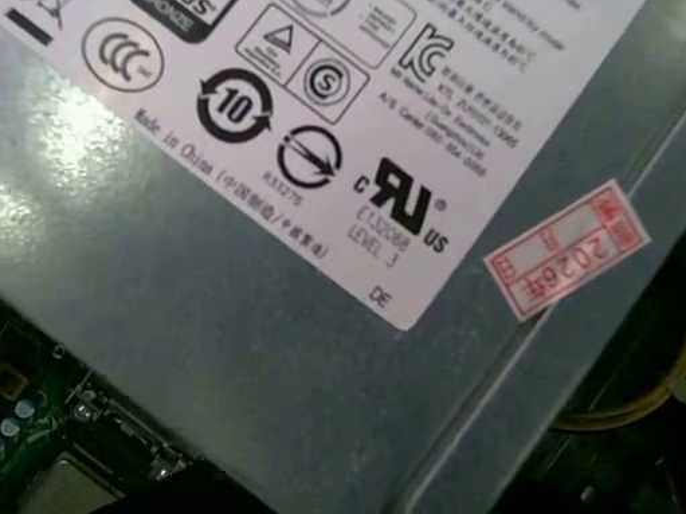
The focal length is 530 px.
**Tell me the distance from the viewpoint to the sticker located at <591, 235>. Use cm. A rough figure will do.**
5 cm

